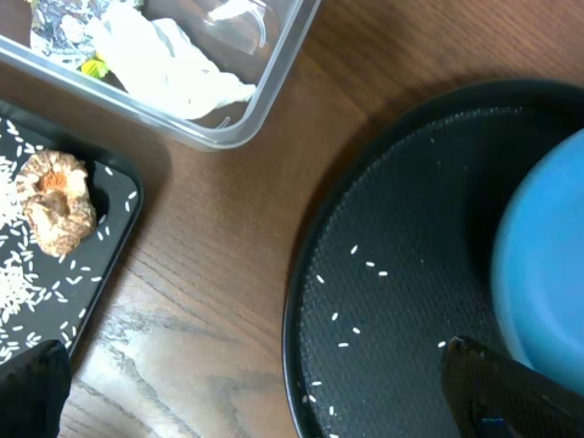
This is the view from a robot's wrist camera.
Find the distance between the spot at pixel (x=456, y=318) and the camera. 30.5 cm.
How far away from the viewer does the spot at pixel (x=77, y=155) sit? 24.8 cm.
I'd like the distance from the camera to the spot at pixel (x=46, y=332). 24.6 cm.
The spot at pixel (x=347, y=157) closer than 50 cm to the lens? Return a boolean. True
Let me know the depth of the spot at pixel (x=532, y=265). 31.7 cm.
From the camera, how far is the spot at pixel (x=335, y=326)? 28.4 cm.
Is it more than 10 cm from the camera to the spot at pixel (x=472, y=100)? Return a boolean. True
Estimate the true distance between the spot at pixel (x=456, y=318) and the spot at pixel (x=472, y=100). 16.1 cm.
